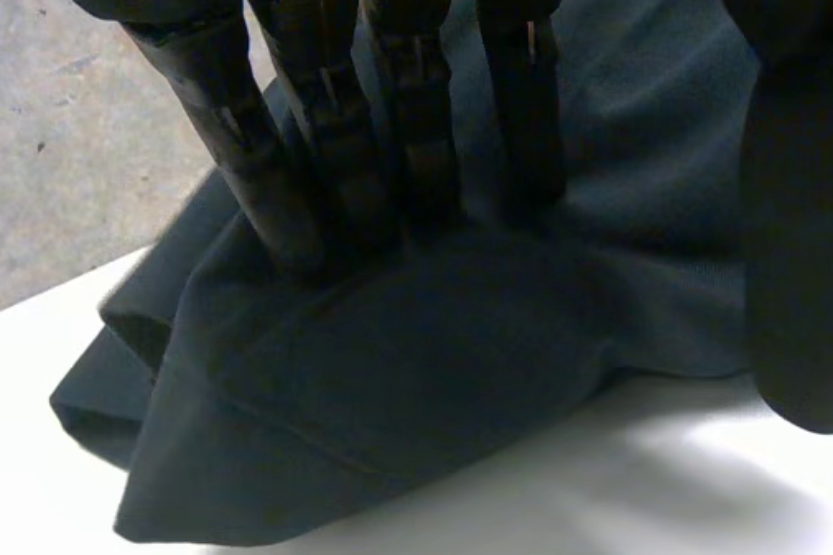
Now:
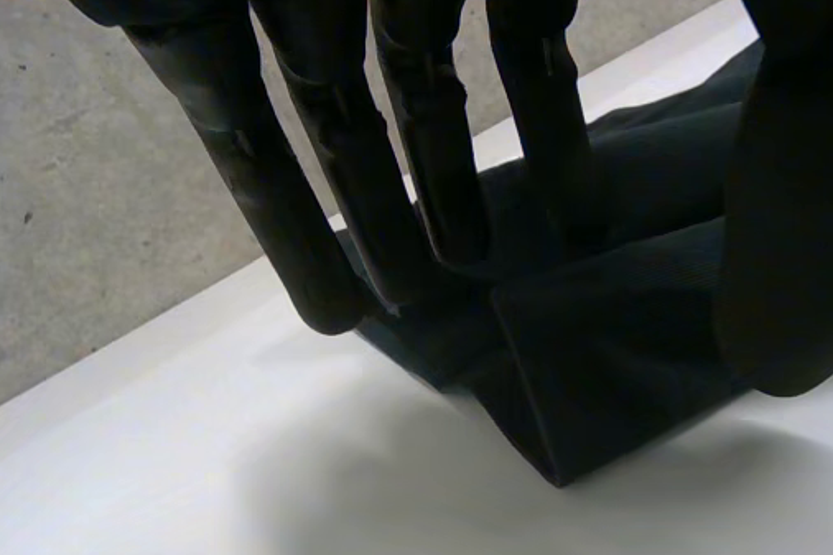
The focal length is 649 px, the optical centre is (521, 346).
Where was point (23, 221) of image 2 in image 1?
[37, 149]
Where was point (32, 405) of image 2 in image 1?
[30, 313]
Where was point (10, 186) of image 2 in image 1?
[27, 118]
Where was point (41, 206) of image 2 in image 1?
[53, 138]
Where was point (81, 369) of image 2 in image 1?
[76, 285]
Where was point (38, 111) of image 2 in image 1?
[55, 52]
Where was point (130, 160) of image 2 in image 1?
[134, 103]
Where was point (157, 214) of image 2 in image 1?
[155, 154]
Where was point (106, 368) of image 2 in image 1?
[94, 288]
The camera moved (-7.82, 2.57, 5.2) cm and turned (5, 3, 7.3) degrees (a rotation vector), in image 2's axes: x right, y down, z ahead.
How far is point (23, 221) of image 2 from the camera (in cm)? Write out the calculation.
Match in image 1: (37, 149)
Lens distortion: small
Without the rotation = (37, 149) rotated by (-5, -3, -7.3) degrees = (-27, 268)
Shift in x = -27 - 23 = -50 px
Pixels from centre = -27 - 521 = -548 px
Depth = (focal length · move right - pixels from centre · move ahead) / shift = (649 · (-7.82) - (-548) · 5.2) / (-50) = (-5075.18 - (-2849.6)) / (-50) = -2225.58 / (-50) = 44.5 cm
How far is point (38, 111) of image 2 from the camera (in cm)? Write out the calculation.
Match in image 1: (55, 52)
Lens distortion: small
Without the rotation = (55, 52) rotated by (-5, -3, -7.3) degrees = (-13, 171)
Shift in y = 171 - 111 = 60 px
Pixels from centre = 171 - 346 = -175 px
Depth = (focal length · move down - pixels from centre · move ahead) / shift = (649 · 2.57 - (-175) · 5.2) / 60 = (1667.93 - (-910)) / 60 = 2577.93 / 60 = 43.0 cm
